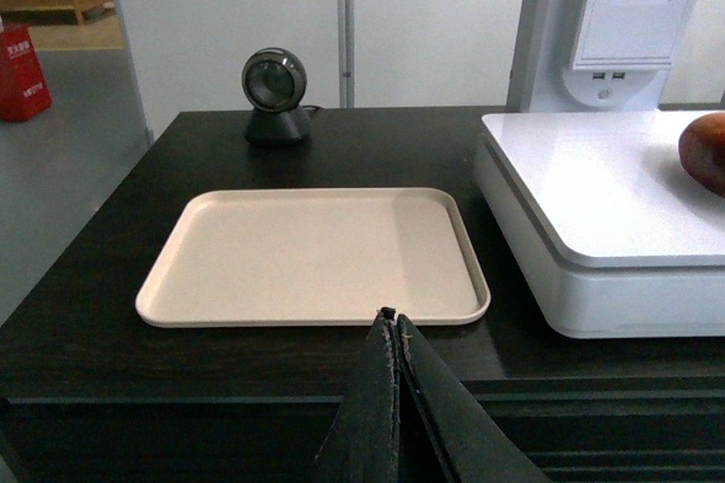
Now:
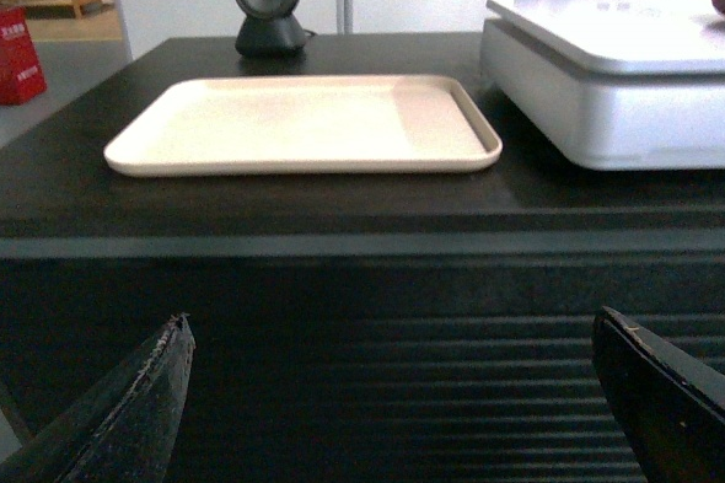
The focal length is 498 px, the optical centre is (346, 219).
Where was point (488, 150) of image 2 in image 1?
[478, 300]
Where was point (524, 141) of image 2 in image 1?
[510, 279]
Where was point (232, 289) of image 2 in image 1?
[253, 435]
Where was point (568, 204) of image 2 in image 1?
[546, 371]
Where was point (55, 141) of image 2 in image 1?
[87, 271]
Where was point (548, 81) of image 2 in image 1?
[532, 242]
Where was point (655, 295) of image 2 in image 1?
[623, 440]
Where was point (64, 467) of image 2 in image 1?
on the gripper
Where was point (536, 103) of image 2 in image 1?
[522, 253]
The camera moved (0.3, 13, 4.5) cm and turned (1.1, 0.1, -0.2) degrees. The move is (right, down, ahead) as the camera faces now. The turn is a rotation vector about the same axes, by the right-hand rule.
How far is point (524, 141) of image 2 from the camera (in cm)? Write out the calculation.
Match in image 1: (510, 279)
Lens distortion: small
With the camera's turn undone = (510, 279) rotated by (-1.1, -0.1, 0.2) degrees = (509, 289)
Disparity in y = 289 - 141 = 148 px
Pixels from centre = 289 - 219 = 70 px
Depth = (focal length · move down - pixels from centre · move ahead) / disparity = (498 · 13 - 70 · 4.5) / 148 = (6474 - 315) / 148 = 6159 / 148 = 41.6 cm
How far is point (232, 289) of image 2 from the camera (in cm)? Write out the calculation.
Match in image 1: (253, 435)
Lens distortion: small
With the camera's turn undone = (253, 435) rotated by (-1.1, -0.1, 0.2) degrees = (251, 446)
Disparity in y = 446 - 289 = 157 px
Pixels from centre = 446 - 219 = 227 px
Depth = (focal length · move down - pixels from centre · move ahead) / disparity = (498 · 13 - 227 · 4.5) / 157 = (6474 - 1021.5) / 157 = 5452.5 / 157 = 34.7 cm
